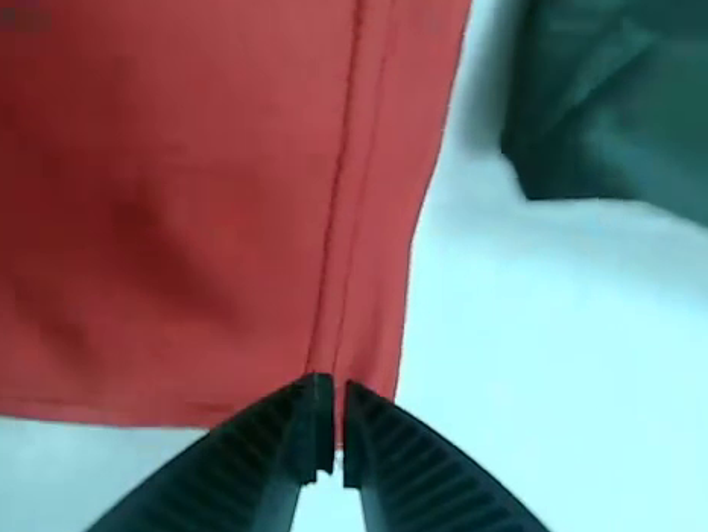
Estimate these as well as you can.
1. distance from camera to the surface at (306, 63)?
Options: 14.9 cm | 8.1 cm
14.9 cm
2. What distance is the surface at (625, 446) from the camera at?
Options: 79.4 cm | 17.4 cm | 47.8 cm | 28.8 cm
17.4 cm
3. Say the depth of the surface at (561, 423).
Options: 3.8 cm | 17.3 cm | 8.1 cm
17.3 cm
